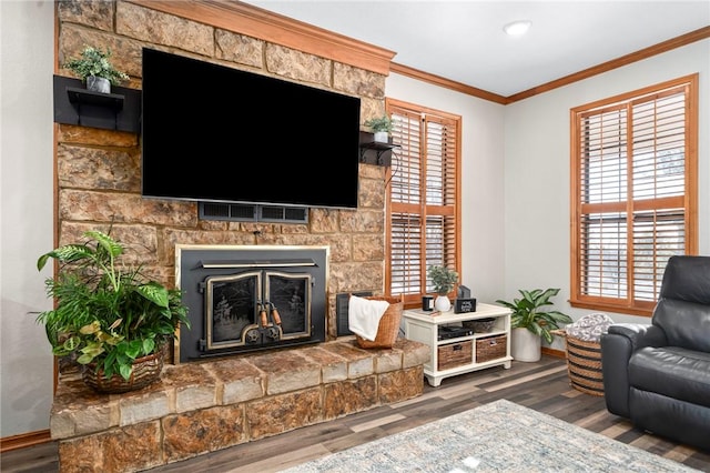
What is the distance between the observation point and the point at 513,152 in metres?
4.72

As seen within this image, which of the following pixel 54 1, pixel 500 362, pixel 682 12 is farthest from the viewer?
pixel 500 362

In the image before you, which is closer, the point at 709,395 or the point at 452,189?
the point at 709,395

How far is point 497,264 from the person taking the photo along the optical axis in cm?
471

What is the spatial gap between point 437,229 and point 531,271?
114 cm

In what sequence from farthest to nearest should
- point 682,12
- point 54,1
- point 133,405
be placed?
1. point 682,12
2. point 54,1
3. point 133,405

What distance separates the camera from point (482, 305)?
400 centimetres

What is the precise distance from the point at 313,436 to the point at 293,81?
2.41 meters

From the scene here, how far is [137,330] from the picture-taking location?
87.4 inches

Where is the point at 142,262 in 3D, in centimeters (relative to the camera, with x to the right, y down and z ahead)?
(-129, 16, 261)

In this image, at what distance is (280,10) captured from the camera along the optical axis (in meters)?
2.95

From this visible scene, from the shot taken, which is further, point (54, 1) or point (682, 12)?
point (682, 12)

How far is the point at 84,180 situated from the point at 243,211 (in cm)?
92

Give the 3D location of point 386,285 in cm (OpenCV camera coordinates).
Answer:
(28, 44, 386)

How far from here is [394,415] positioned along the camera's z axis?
2.79 m

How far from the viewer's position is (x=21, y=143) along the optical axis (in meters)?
2.44

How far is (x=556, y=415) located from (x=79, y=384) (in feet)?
9.34

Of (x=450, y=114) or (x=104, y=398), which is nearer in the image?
(x=104, y=398)

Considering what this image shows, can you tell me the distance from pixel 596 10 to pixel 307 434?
11.0 feet

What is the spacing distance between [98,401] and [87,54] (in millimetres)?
1793

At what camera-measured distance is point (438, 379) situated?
11.1 feet

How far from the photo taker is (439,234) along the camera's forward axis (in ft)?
14.1

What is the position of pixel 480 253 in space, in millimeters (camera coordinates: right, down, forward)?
(1338, 183, 4570)
